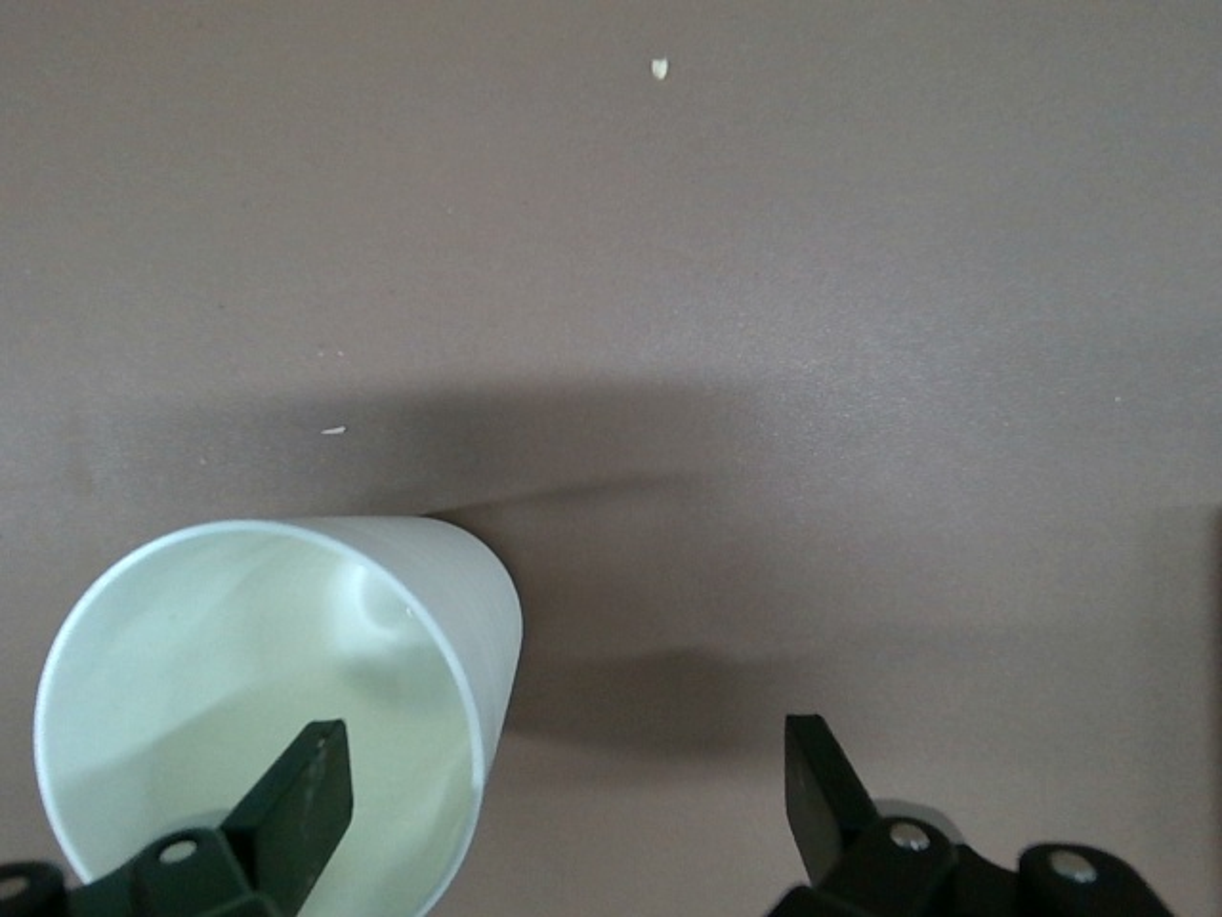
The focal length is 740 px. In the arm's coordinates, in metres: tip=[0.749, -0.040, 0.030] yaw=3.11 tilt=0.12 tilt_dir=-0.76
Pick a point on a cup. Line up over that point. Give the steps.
Cup: at (226, 635)
Going straight down, the gripper lands at: (584, 682)
Error right in the picture ≈ -0.073 m
Error up in the picture ≈ 0.023 m
Picture right, in the arm's axes = (cos(yaw), sin(yaw)) = (cos(3.11), sin(3.11)) = (-1.000, 0.032)
Picture up, in the arm's axes = (-sin(yaw), cos(yaw)) = (-0.032, -1.000)
Move = error right × picture right + error up × picture up = -0.073 × (-1.000, 0.032) + 0.023 × (-0.032, -1.000) = (0.072, -0.025) m
Target = tip + move = (0.749, -0.040) + (0.072, -0.025) = (0.821, -0.065) m
Length of the move = √(0.072² + (-0.025)²) = 0.076 m
Lined up already (within 0.02 m)? 0.076 ≥ 0.02, so no
